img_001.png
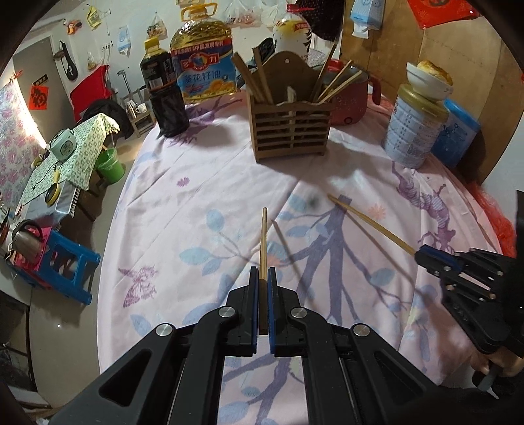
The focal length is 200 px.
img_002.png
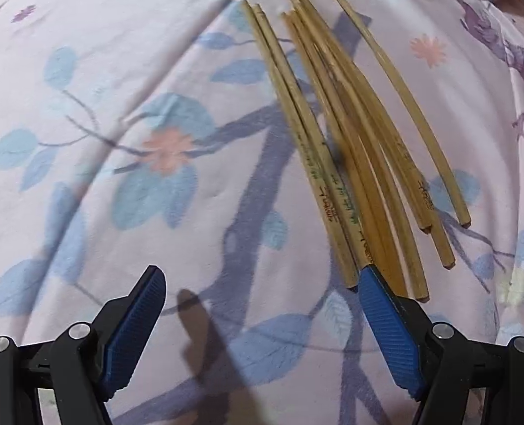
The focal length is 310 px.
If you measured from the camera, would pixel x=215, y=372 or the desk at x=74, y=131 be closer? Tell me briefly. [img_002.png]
Pixel x=215, y=372 is nearer.
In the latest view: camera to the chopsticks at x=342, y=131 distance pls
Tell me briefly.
15.7 cm from the camera.
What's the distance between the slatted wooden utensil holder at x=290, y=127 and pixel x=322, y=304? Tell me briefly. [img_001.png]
Around 28.2 cm, point to point.
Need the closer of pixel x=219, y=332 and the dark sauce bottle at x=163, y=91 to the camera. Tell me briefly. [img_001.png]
Pixel x=219, y=332 is closest.
